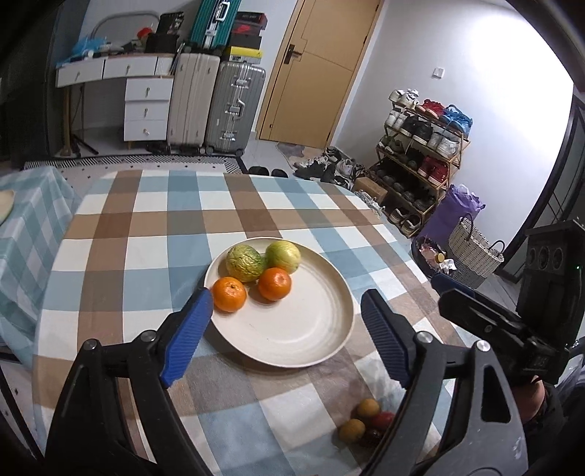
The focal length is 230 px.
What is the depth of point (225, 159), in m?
1.958
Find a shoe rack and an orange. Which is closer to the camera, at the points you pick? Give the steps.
Shoe rack: pixel (441, 127), depth ≈ 137.2 cm
Orange: pixel (275, 283), depth ≈ 30.1 cm
Depths: 30.1 < 137.2
Closer: orange
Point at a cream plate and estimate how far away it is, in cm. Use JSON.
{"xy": [301, 329], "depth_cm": 29.5}
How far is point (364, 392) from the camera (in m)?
0.236
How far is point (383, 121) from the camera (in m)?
2.239
